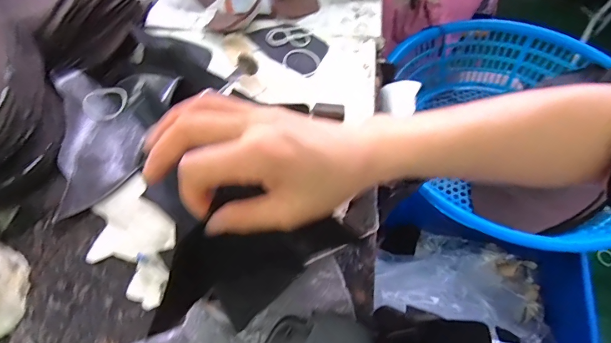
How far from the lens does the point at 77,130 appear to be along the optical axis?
429 mm

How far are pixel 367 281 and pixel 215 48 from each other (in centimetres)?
39.8

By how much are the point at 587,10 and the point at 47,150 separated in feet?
7.900

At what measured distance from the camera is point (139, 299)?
0.326 m

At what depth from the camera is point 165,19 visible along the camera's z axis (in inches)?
25.09

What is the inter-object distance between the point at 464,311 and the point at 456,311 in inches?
0.61

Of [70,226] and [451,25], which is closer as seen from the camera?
[70,226]

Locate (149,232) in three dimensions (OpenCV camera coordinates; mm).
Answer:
(-144, 56, 351)

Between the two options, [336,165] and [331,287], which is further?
[331,287]

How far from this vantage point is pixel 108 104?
46.9 centimetres

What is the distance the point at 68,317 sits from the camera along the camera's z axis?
322 millimetres

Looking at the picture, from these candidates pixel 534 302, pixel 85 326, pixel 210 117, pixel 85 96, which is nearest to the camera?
pixel 210 117

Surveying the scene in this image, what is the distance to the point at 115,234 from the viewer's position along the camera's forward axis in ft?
1.177

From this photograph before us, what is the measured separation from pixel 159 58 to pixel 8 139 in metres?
0.191

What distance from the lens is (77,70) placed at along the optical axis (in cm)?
46.0

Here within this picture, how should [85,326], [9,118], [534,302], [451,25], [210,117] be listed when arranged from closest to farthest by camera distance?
[210,117] < [85,326] < [9,118] < [534,302] < [451,25]

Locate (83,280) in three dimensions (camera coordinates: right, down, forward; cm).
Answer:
(-19.8, 9.7, 34.0)

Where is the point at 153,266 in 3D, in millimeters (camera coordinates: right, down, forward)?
(-134, 84, 336)

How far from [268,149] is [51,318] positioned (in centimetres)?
25.6

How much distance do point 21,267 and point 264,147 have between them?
27.7 cm

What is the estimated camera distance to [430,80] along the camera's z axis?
91.6 cm

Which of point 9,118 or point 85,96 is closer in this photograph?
point 9,118

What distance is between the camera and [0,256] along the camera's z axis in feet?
1.053
